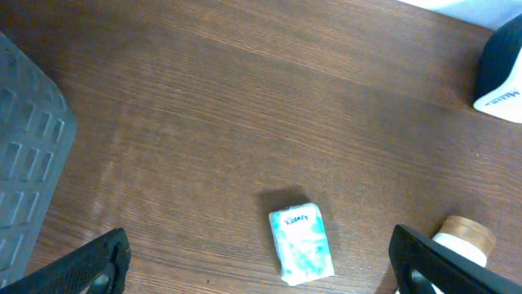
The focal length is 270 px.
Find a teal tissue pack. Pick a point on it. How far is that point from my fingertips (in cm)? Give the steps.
Where the fingertips would meet: at (259, 241), depth: about 9.5 cm
Teal tissue pack: at (296, 221), depth: about 27.9 cm
Ahead = object depth - fingertip depth = 27.9 - 9.5 = 18.4 cm
Right of the fingertips: about 3.7 cm
Down from the fingertips: about 4.4 cm
Distance = sqrt(ahead^2 + right^2 + down^2) = sqrt(18.4^2 + 3.7^2 + 4.4^2) = 19.3 cm
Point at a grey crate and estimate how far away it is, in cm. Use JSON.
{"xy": [37, 117], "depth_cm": 21.3}
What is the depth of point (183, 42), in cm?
33.5
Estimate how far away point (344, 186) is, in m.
0.322
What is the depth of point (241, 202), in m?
0.304
